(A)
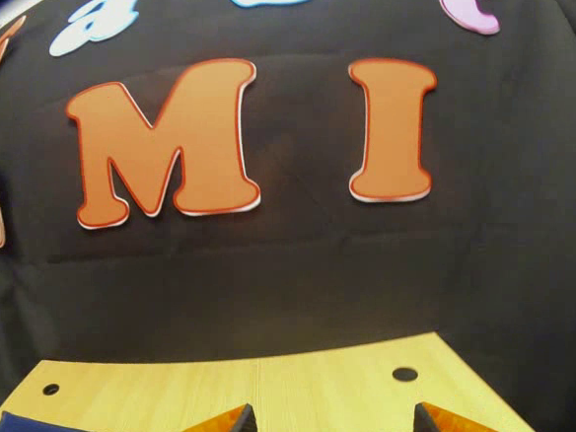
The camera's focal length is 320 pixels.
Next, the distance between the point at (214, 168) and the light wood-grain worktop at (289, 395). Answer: 47.9 centimeters
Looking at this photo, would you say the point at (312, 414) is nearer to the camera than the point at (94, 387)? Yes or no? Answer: Yes
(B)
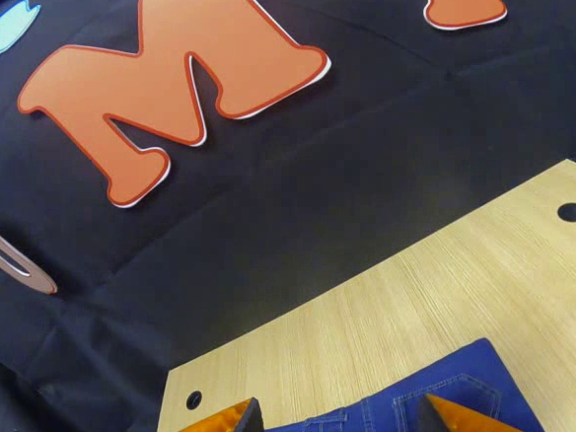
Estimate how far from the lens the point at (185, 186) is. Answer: 41.7 centimeters
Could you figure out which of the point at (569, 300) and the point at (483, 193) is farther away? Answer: The point at (483, 193)
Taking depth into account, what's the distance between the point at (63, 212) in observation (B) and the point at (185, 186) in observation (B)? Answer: 21.4 centimeters
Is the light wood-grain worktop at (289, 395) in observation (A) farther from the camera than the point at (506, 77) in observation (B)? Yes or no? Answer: Yes
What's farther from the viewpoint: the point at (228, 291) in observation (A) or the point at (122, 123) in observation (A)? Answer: The point at (228, 291) in observation (A)
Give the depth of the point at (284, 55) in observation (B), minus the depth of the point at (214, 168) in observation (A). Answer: -14.9 centimeters
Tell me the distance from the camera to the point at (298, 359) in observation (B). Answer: 48.3 centimeters
